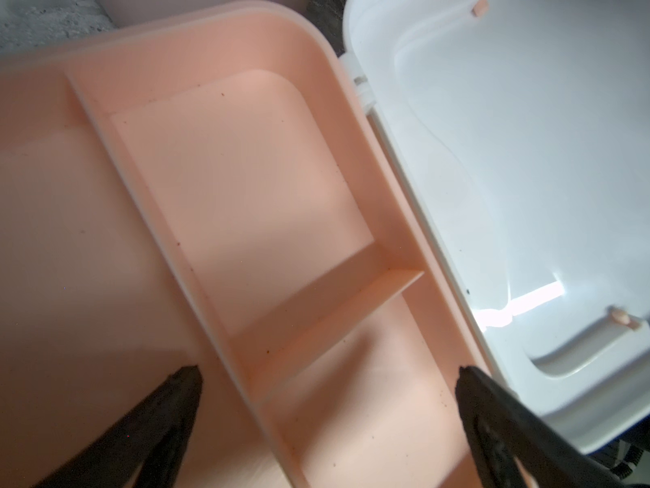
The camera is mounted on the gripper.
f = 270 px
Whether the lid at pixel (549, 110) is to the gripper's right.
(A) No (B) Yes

B

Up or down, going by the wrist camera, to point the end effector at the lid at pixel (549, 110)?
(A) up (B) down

A

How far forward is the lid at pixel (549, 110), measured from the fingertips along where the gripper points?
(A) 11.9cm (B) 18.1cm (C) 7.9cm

C

